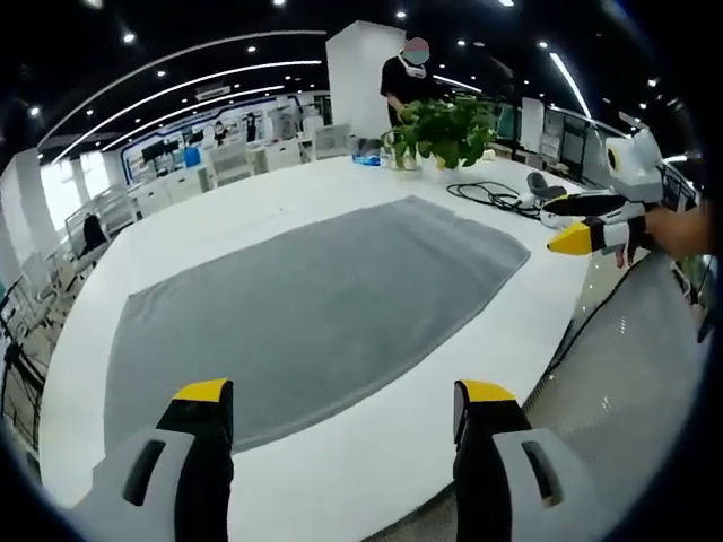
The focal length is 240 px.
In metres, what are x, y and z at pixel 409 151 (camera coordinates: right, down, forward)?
(0.185, -0.420, 0.719)

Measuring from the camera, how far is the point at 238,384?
206mm

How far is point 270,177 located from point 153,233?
21.02 inches

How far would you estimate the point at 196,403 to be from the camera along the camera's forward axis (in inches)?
2.98

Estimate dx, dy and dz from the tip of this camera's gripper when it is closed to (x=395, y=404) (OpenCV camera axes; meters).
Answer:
(0.039, 0.064, 0.065)

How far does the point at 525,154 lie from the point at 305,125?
3036 mm

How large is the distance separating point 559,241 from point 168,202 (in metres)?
2.931

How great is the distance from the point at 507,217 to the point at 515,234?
3.87 inches

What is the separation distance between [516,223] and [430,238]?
10.50 inches

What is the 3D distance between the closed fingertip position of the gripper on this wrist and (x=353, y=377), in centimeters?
10.1

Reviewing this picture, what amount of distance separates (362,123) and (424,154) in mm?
2712

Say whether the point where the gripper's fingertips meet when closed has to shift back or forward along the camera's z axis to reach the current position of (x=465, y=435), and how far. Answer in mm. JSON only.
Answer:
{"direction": "back", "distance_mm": 53}

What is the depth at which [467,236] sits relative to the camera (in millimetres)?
421

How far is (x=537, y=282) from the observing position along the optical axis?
30.2 centimetres

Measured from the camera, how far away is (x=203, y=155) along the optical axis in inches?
91.76

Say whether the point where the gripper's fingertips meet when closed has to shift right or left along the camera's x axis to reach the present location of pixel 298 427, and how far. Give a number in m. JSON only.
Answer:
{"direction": "left", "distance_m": 0.046}

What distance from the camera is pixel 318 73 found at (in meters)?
4.526

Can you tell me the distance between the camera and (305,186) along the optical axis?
2.408ft

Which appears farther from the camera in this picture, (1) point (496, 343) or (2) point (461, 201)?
(2) point (461, 201)

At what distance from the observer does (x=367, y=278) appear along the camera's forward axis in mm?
333

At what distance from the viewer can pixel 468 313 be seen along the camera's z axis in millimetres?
270

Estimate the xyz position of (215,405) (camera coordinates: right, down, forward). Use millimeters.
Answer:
(-59, 55, 78)

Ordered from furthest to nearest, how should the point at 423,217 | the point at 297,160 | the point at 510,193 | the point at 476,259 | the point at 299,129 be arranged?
the point at 299,129 > the point at 297,160 > the point at 510,193 > the point at 423,217 > the point at 476,259

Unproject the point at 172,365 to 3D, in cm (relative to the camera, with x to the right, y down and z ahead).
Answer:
(-22.3, 10.9, 21.5)

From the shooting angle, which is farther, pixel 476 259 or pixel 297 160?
pixel 297 160

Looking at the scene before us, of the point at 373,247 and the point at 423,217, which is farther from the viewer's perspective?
the point at 423,217

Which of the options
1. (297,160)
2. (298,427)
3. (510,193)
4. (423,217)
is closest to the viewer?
(298,427)
